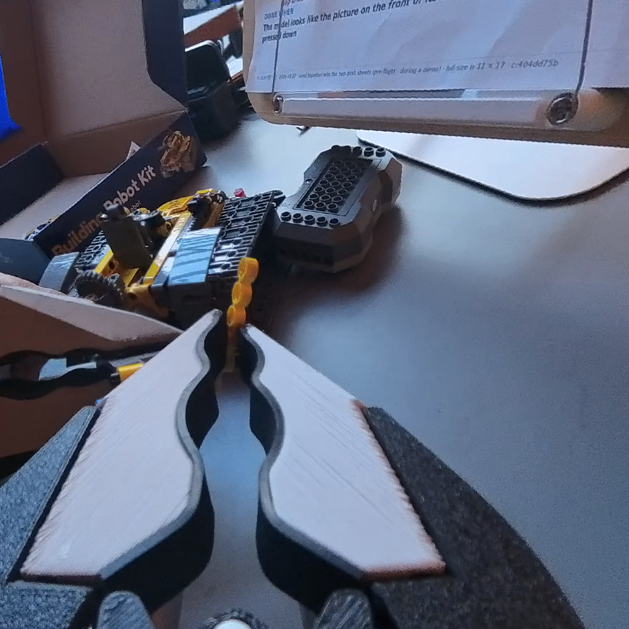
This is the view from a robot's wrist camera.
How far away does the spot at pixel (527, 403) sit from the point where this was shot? ~19.9cm
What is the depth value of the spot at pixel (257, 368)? ~11.3cm
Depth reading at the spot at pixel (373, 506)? ~7.3cm
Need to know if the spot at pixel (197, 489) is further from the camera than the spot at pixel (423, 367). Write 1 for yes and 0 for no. 0
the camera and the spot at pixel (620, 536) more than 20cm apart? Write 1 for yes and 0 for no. 0
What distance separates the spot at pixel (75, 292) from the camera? ~25.3cm
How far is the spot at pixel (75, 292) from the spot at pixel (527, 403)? ~24.9cm
